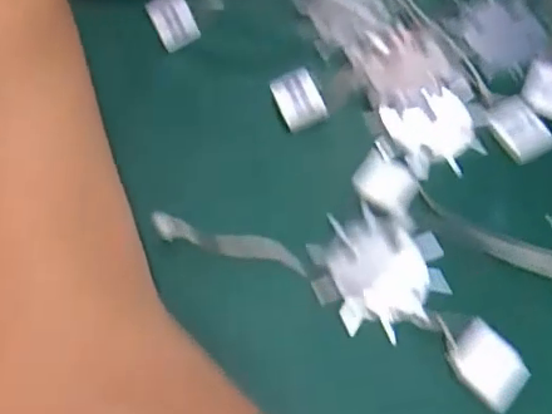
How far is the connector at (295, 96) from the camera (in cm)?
25.8
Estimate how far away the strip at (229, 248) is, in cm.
23.1
